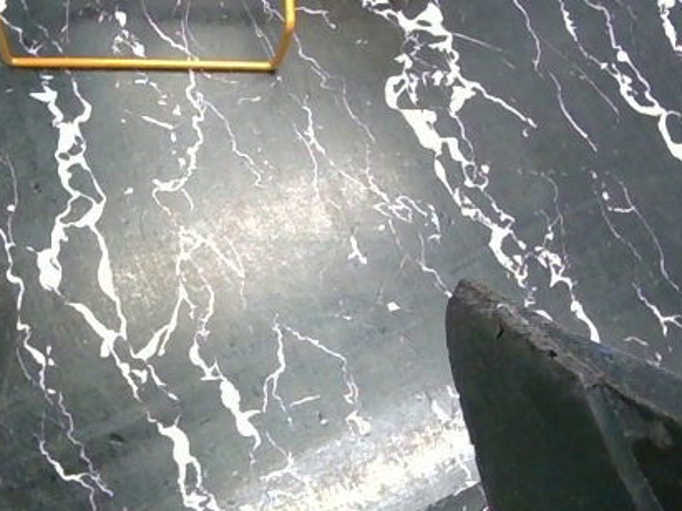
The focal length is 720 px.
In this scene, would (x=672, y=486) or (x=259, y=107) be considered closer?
(x=672, y=486)

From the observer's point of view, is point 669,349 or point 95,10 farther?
point 669,349

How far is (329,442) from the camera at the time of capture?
368 mm

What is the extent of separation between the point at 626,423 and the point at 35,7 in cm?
38.2

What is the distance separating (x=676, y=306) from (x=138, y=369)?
0.981 ft

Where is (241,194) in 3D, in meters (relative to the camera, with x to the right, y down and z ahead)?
(-0.054, -0.033, 0.381)

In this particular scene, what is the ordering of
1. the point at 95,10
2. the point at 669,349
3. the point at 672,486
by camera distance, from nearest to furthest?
the point at 672,486 < the point at 95,10 < the point at 669,349

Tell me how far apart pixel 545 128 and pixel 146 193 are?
234mm

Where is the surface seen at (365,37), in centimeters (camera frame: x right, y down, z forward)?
(1.4, -12.8, 41.9)

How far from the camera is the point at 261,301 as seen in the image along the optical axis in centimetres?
37.3

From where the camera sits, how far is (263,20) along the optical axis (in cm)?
40.5

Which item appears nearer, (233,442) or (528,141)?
(233,442)

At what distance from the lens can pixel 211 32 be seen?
0.40m

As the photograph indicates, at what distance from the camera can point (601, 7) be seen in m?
0.46

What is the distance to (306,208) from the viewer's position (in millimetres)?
389

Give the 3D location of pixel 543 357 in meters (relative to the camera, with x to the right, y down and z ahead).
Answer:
(0.028, 0.014, 0.108)

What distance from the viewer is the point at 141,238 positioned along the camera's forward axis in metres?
0.36

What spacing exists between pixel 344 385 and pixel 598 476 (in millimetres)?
286

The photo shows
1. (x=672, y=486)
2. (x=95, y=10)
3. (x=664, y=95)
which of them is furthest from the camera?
(x=664, y=95)

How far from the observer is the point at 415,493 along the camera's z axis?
374mm

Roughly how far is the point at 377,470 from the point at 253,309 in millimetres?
101

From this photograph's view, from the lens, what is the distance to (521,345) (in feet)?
0.38

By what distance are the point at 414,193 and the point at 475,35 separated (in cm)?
11.0
